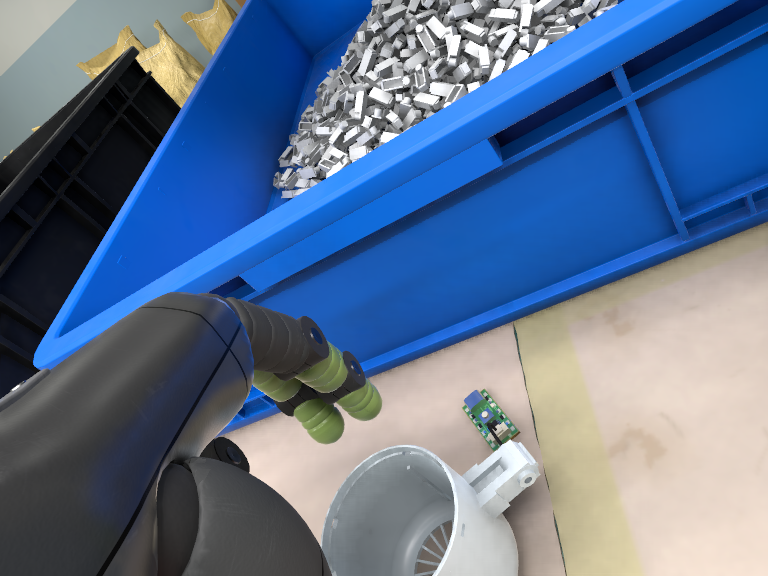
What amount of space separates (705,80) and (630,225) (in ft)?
0.205

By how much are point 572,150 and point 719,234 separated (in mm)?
75

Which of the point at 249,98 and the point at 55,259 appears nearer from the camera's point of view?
the point at 55,259

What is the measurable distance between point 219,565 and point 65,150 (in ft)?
1.902

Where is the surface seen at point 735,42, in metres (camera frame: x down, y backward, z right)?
(-0.073, -0.170, 0.105)

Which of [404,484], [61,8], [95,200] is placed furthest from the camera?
[61,8]

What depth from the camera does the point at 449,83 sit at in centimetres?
42.0

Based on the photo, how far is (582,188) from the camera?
0.220 m

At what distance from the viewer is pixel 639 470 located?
19.5 centimetres

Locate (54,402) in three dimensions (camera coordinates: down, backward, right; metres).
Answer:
(0.018, -0.088, -0.051)

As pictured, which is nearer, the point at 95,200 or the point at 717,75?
the point at 717,75

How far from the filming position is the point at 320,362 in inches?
7.21

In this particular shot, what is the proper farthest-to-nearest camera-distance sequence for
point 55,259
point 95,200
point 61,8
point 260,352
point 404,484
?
point 61,8, point 95,200, point 55,259, point 404,484, point 260,352

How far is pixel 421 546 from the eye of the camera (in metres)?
0.224

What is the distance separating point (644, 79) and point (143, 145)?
60.4cm

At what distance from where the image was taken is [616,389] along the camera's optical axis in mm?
219

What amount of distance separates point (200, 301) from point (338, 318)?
0.149 meters

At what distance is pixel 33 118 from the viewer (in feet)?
12.503

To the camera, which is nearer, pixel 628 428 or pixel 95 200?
pixel 628 428

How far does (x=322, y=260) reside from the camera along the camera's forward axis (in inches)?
9.36

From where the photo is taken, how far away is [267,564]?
93 mm

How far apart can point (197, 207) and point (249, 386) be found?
0.341 m

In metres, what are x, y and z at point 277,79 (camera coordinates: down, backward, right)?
(-0.235, -0.640, -0.120)
